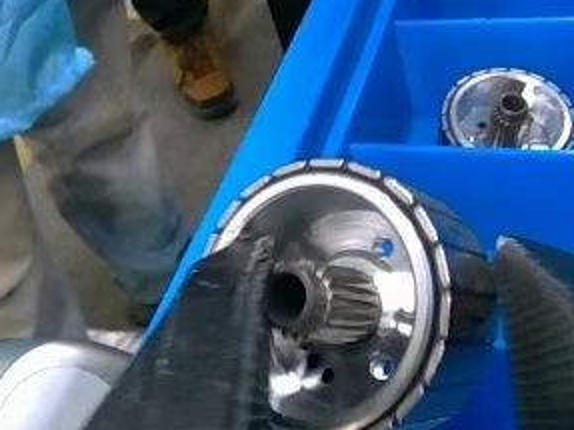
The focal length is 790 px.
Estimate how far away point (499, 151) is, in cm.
17.2
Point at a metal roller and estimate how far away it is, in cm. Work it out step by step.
Position in the image: (379, 287)
Endpoints: (314, 160), (411, 429)
Span in the image = √((411 - 314)² + (429 - 160)²) = 286 px
Real span ≈ 3.6 cm
Depth = focal length · real span / span in the image = 790 · 3.6 / 286 = 9.9 cm
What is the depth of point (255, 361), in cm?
7.2
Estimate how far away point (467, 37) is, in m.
0.208
